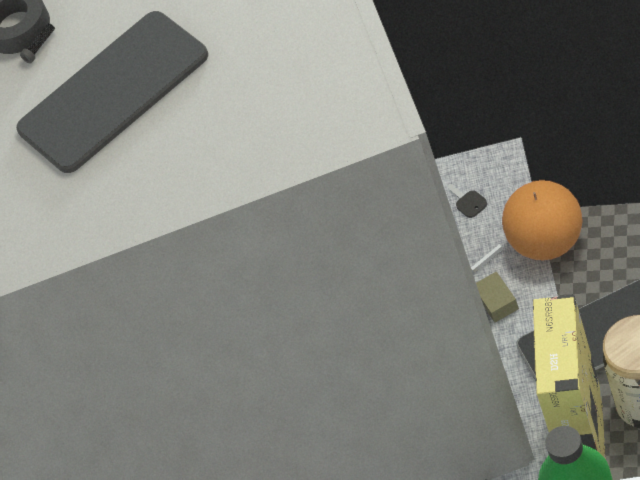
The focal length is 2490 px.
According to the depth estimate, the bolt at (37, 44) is 2.05 m from the camera.
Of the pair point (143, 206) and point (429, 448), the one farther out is point (429, 448).
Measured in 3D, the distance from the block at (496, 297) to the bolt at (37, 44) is 0.58 m.
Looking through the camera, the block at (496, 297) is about 2.41 m away.
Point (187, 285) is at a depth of 1.97 m.
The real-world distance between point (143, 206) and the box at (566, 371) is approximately 0.44 m.
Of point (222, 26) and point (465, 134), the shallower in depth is point (222, 26).
